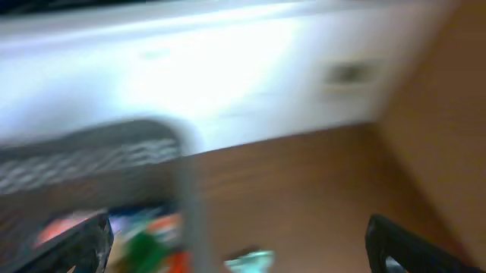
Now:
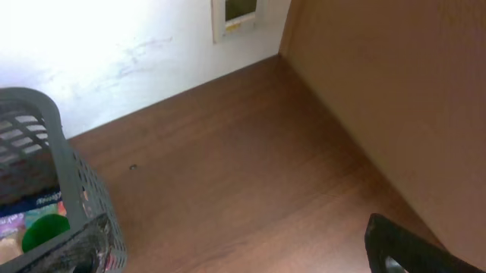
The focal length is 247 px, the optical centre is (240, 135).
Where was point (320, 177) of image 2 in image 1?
hidden
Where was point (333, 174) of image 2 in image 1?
hidden
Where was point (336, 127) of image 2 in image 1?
[422, 204]
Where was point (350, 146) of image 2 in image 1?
[438, 229]
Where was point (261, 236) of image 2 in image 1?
out of view
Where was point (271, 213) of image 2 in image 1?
out of view
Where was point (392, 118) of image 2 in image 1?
out of view
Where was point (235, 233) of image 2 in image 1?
out of view
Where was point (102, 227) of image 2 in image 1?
on the gripper
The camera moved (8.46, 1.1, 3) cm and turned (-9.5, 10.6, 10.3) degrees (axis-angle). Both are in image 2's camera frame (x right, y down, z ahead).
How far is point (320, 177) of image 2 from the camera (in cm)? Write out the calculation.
Same point in image 1: hidden, so can't triangulate
Estimated depth: about 59.7 cm
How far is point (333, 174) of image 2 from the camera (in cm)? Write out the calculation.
Same point in image 1: hidden, so can't triangulate
Estimated depth: about 60.3 cm
